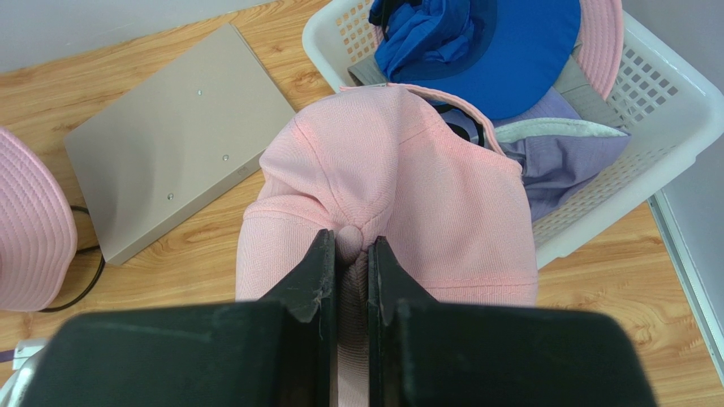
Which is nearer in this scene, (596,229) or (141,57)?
(596,229)

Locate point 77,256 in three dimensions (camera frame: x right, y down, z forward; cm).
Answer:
(-38.2, 7.4, 49.3)

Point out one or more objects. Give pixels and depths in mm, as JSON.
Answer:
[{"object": "blue cap", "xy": [501, 51], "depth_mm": 394}]

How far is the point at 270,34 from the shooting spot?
1.766 ft

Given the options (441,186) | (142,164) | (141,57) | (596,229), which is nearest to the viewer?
(441,186)

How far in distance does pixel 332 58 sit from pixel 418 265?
13.37 inches

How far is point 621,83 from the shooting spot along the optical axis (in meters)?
0.368

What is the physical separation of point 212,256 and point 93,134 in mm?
281

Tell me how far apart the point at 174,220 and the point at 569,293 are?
0.478 meters

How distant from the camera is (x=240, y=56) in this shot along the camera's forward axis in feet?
1.742

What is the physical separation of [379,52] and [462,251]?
30.7 centimetres

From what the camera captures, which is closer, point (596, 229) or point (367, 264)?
point (367, 264)

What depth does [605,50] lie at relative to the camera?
0.356 m

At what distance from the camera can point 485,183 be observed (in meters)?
0.166

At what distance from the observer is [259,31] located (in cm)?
54.3

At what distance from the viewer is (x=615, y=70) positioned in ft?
1.162

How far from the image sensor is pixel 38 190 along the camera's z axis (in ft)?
1.209

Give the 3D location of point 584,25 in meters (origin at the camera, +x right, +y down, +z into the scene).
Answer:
(0.226, -0.176, 0.360)
